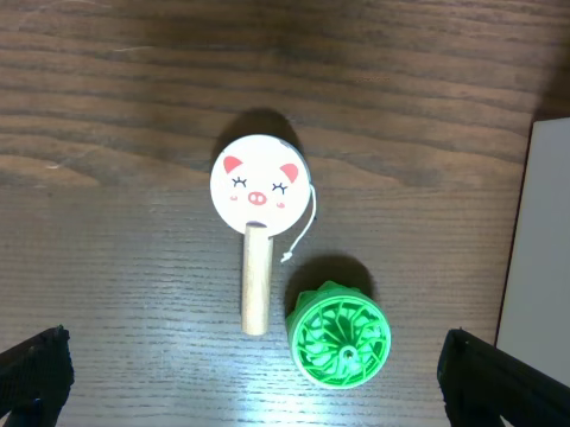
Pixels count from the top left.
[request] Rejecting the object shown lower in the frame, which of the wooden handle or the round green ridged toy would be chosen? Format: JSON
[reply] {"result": "the wooden handle"}
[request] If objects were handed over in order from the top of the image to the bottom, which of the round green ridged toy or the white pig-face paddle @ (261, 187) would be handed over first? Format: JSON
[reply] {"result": "the white pig-face paddle"}
